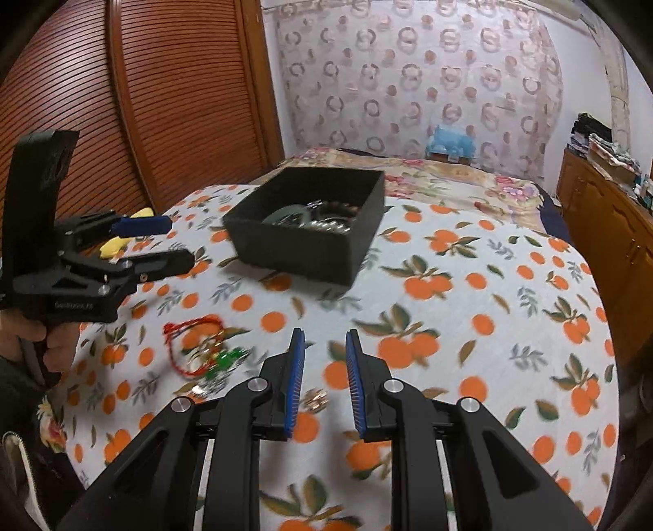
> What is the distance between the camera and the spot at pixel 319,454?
about 4.8 inches
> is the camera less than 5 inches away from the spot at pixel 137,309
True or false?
false
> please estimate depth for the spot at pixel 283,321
about 7.9 inches
